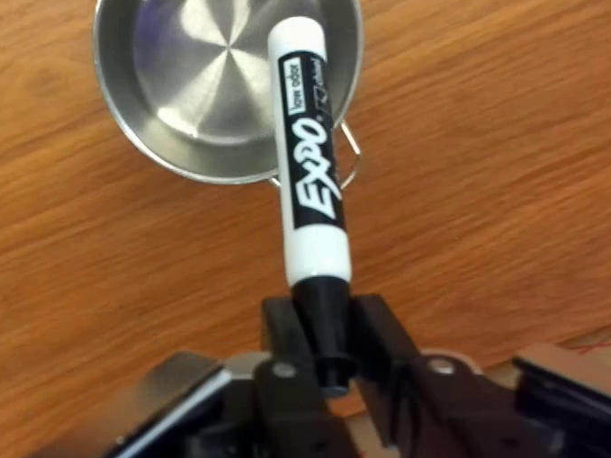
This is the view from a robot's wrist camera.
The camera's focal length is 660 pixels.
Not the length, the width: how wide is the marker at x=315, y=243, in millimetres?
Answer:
16 millimetres.
